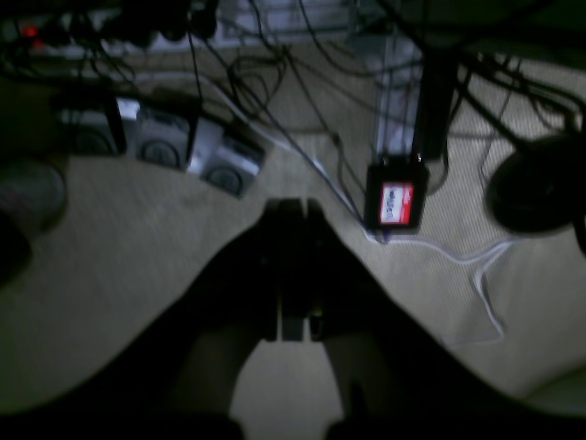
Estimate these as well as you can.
Operator: From where this photo was taken, how far away is the spot at pixel 272,76? Roughly is fine.
Robot: 57 centimetres
Operator: Please give distance of the spot at pixel 48,118 from the spot at pixel 285,66. Roughly is fine.
Robot: 43 centimetres
Operator: Need depth of the spot at pixel 48,118 from the camera. Roughly is fine.
Robot: 58 centimetres
